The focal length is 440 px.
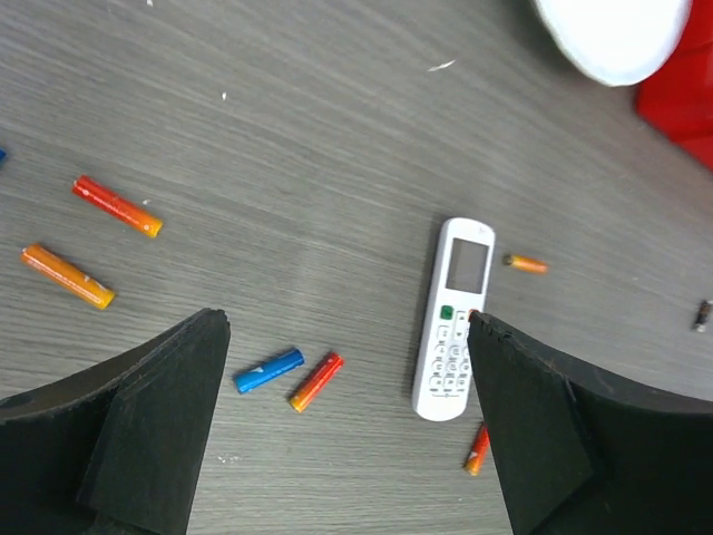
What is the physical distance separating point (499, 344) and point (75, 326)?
204 mm

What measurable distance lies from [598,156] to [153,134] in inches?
14.77

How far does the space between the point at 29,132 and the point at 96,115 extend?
29 mm

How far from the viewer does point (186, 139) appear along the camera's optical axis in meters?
0.233

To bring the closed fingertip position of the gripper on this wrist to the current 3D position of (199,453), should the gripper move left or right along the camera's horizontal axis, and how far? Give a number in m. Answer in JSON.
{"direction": "left", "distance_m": 0.042}

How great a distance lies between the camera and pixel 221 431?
25.6 cm

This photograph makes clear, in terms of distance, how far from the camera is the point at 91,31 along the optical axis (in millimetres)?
209

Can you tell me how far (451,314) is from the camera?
303 millimetres

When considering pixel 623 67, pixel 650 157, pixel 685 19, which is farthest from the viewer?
pixel 650 157

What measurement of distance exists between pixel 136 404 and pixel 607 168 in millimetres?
444

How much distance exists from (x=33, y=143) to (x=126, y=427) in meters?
0.182

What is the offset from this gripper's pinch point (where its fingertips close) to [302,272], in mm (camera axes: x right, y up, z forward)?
(-31, 17, 123)

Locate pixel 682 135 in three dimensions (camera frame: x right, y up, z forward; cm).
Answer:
(32.1, 13.3, 42.8)

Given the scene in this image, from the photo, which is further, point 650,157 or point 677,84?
point 650,157

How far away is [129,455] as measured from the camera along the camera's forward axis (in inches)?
3.36

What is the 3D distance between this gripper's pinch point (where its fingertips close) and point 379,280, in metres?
0.152

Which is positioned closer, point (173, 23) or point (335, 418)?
point (173, 23)

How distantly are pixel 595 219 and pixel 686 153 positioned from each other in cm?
17.0

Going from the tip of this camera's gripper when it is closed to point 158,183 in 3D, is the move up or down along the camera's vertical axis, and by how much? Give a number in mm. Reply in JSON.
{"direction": "up", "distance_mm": 64}

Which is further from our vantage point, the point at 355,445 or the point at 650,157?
the point at 650,157

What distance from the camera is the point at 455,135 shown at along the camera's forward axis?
320 millimetres

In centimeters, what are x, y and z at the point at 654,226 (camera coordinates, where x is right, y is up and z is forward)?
(31.3, 4.5, 45.7)

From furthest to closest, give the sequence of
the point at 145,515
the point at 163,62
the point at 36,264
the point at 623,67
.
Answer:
the point at 623,67 > the point at 163,62 > the point at 36,264 > the point at 145,515

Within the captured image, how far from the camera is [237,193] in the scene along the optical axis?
249 mm

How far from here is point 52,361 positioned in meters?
0.213

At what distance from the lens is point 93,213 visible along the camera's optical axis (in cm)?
21.6

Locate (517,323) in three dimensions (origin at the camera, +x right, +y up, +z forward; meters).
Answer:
(0.135, -0.046, 0.369)
